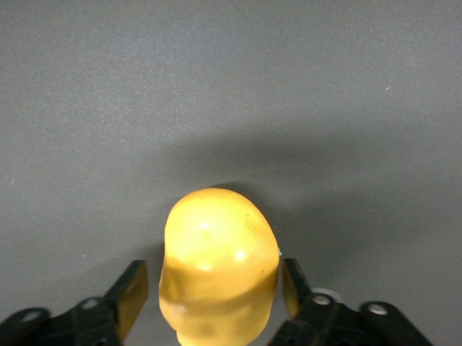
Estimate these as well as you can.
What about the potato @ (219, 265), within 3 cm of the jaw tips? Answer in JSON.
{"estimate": false}

